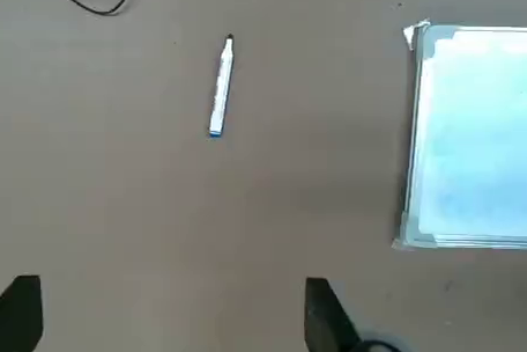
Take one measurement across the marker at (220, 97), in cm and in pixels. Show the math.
Actual size ~ 13.6 cm
Edge pixels: (214, 137), (230, 35)
Size in pixels = sqrt((230 - 214)**2 + (137 - 35)**2) = 103 px
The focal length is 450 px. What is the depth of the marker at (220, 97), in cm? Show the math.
Depth = focal length * actual size / size in pixels = 450 * 13.6 / 103 = 59.4 cm
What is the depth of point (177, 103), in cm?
60.9
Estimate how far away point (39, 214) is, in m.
0.638
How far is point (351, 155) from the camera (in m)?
0.608
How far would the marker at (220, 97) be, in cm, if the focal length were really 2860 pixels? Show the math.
Depth = focal length * actual size / size in pixels = 2860 * 13.6 / 103 = 377.6 cm
